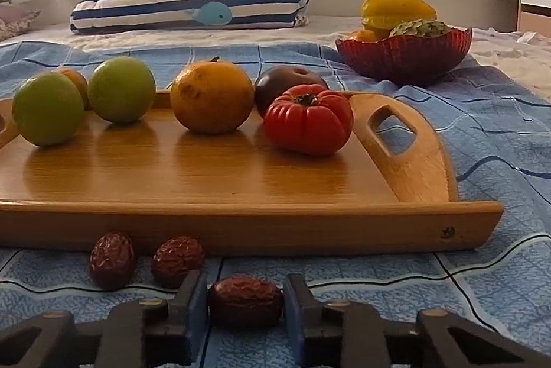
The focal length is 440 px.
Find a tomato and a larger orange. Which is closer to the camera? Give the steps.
Tomato: pixel (312, 119), depth ≈ 28.5 cm
Larger orange: pixel (211, 95), depth ≈ 32.2 cm
Compare the depths: 28.5 < 32.2
Closer: tomato
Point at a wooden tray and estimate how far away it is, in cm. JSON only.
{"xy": [155, 180], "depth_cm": 27.0}
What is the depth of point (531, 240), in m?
0.182
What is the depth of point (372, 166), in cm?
28.7
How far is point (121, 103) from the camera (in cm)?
35.5
